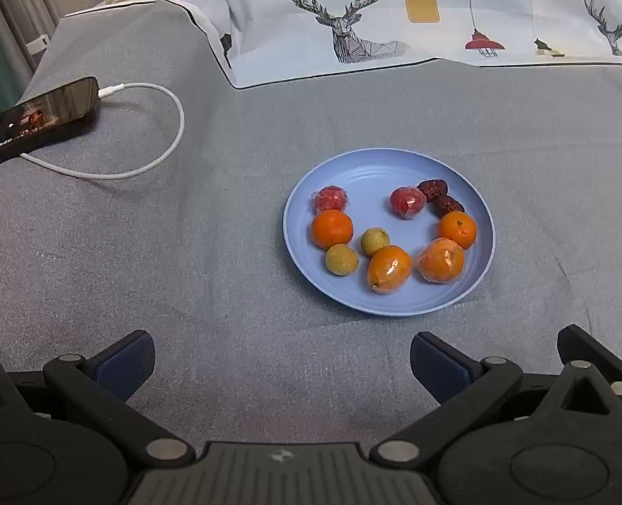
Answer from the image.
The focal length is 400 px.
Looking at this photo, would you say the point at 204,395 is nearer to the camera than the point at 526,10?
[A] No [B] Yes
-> [B] Yes
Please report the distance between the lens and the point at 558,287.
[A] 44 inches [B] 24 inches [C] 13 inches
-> [C] 13 inches
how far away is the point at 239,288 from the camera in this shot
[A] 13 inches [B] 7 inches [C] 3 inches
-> [A] 13 inches
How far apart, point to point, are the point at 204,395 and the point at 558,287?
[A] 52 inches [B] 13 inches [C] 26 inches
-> [B] 13 inches
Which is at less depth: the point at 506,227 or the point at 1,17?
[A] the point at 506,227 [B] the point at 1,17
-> [A] the point at 506,227
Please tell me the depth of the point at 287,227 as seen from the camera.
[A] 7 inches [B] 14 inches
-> [B] 14 inches
